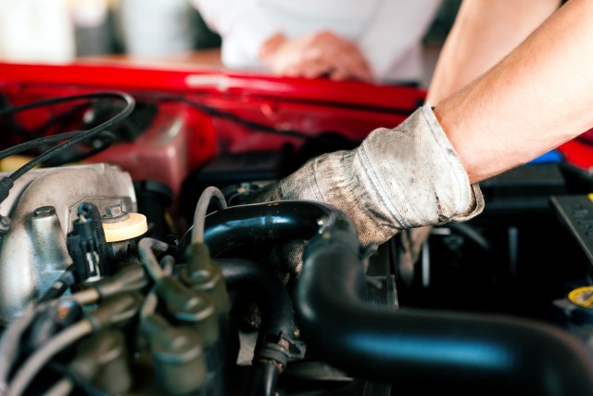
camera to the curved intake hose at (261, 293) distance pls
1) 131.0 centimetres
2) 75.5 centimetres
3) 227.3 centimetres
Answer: 2)
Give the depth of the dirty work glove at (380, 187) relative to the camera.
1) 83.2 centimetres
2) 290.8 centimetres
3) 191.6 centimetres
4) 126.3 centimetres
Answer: 1)
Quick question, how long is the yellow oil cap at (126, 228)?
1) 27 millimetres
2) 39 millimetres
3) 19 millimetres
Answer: 2)
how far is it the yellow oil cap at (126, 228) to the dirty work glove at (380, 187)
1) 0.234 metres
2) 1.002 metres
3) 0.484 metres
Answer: 1)
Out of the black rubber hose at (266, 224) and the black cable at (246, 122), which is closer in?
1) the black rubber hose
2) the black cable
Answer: 1)
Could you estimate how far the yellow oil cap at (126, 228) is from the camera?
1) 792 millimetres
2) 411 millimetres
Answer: 1)
